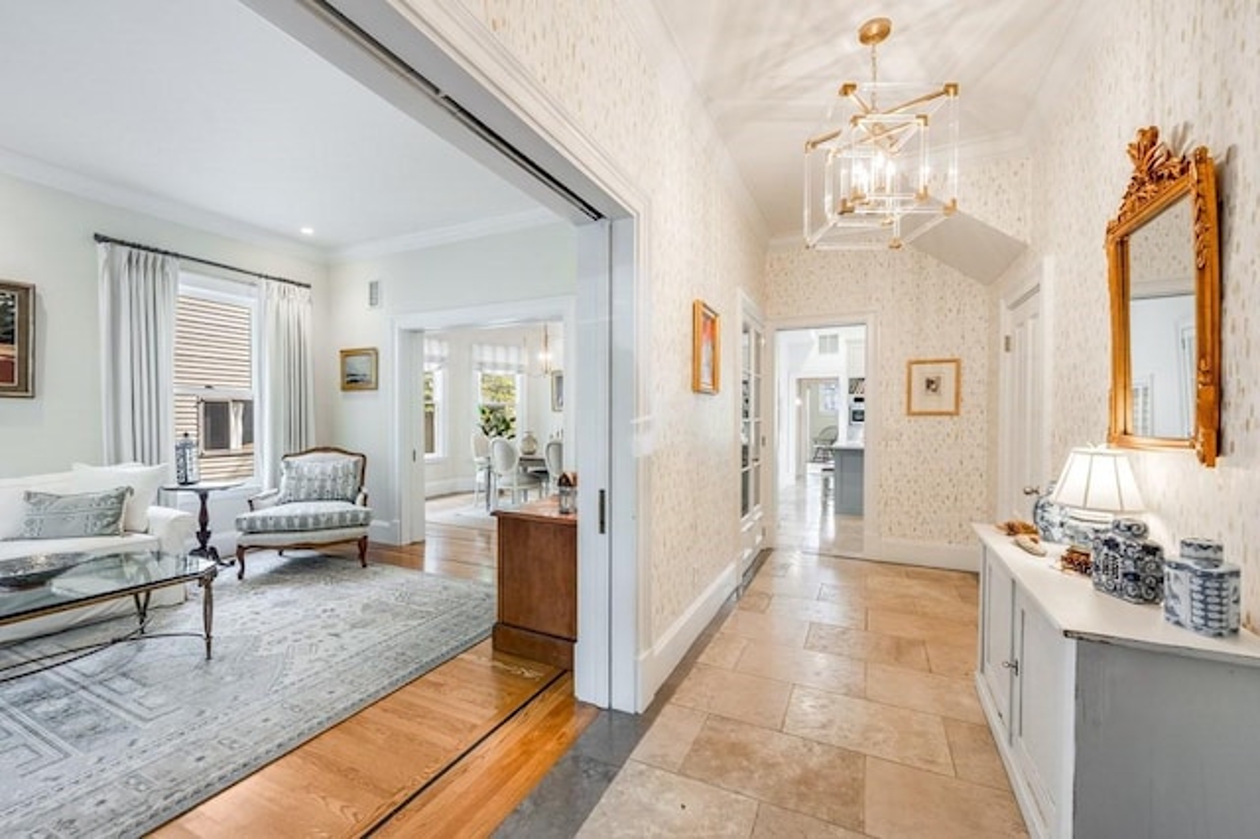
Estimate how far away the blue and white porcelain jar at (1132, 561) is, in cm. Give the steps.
Edges: (1128, 518), (1128, 602)
Real size ≈ 23.8 cm
Apparent size = 602 - 518 = 84 px
Focal length ≈ 530 px
Depth = focal length · real size / apparent size = 530 · 23.8 / 84 = 150.2 cm
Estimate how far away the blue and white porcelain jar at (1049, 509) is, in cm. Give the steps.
Edges: (1049, 483), (1059, 543)
Real size ≈ 24.8 cm
Apparent size = √((1059 - 1049)² + (543 - 483)²) = 61 px
Depth = focal length · real size / apparent size = 530 · 24.8 / 61 = 215.5 cm
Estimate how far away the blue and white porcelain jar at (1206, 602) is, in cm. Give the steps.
Edges: (1203, 563), (1204, 635)
Real size ≈ 17.1 cm
Apparent size = √((1204 - 1203)² + (635 - 563)²) = 72 px
Depth = focal length · real size / apparent size = 530 · 17.1 / 72 = 125.9 cm
